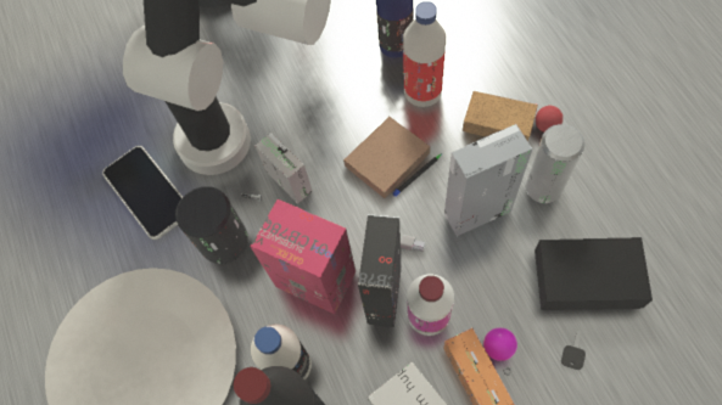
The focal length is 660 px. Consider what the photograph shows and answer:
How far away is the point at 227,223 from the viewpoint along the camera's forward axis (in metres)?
0.857

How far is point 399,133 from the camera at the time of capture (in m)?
0.990

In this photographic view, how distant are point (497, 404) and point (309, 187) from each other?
400 mm

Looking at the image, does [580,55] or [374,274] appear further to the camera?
[580,55]

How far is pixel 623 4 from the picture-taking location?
3.565 ft

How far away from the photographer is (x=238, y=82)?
107.7 cm

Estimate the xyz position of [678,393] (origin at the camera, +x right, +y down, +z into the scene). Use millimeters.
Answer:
(399, 241, 828)

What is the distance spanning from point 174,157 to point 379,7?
1.269 feet

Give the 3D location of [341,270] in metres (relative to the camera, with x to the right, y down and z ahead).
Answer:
(-0.025, 0.088, 0.840)

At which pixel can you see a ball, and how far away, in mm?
(548, 117), 965 mm

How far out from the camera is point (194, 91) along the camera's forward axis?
0.826 meters

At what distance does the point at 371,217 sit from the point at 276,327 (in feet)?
0.572

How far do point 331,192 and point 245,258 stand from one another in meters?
0.160

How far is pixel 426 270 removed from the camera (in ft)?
3.015

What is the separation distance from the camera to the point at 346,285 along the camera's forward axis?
35.37 inches

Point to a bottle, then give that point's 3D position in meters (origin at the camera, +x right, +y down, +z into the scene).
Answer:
(424, 56), at (0.087, -0.201, 0.919)

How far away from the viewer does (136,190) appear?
99.6 centimetres

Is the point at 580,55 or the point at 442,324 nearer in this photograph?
the point at 442,324

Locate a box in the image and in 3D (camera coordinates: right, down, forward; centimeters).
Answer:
(592, 274), at (30.0, 9.4, 86.0)
